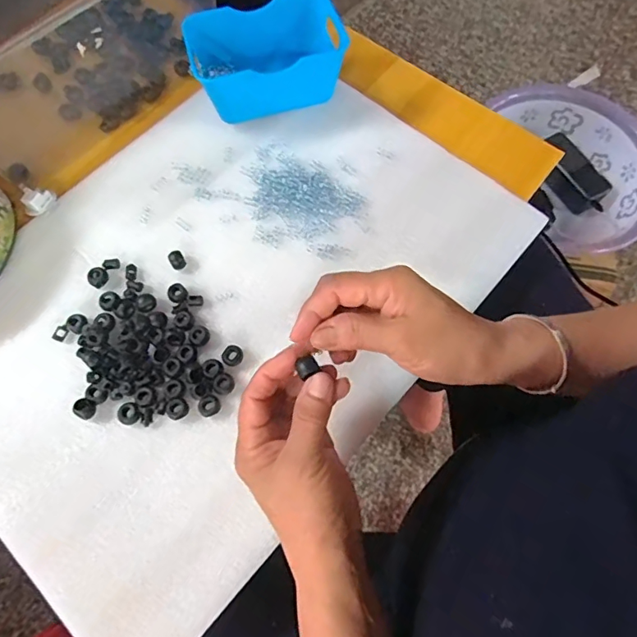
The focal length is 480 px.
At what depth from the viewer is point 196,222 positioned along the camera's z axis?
1.518 ft

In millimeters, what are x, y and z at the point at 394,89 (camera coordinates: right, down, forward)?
(88, -265, 550)

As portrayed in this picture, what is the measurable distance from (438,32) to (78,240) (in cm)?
113.6

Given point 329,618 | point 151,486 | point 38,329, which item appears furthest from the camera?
point 38,329

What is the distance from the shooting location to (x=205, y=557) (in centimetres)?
36.9

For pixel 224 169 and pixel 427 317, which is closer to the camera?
pixel 427 317

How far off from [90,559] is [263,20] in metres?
0.517

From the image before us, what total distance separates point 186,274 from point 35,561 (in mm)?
247

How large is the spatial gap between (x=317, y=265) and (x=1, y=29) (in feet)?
5.041

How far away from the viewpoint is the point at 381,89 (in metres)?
0.551

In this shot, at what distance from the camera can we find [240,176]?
48.0 centimetres

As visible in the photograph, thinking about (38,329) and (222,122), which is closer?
(38,329)

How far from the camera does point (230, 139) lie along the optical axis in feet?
1.630

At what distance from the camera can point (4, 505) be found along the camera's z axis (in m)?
0.366

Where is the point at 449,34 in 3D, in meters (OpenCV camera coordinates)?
(0.335, -0.728, 1.214)

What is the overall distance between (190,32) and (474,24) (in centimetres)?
104.6

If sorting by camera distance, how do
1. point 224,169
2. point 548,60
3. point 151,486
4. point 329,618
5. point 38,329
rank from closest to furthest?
point 329,618
point 151,486
point 38,329
point 224,169
point 548,60

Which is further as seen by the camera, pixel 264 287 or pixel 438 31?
pixel 438 31

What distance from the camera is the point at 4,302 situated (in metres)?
0.435

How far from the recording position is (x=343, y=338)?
303 mm

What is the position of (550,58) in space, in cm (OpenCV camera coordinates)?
(58.4, -65.6, 120.2)

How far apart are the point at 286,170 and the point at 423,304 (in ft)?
0.817

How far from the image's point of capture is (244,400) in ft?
1.031
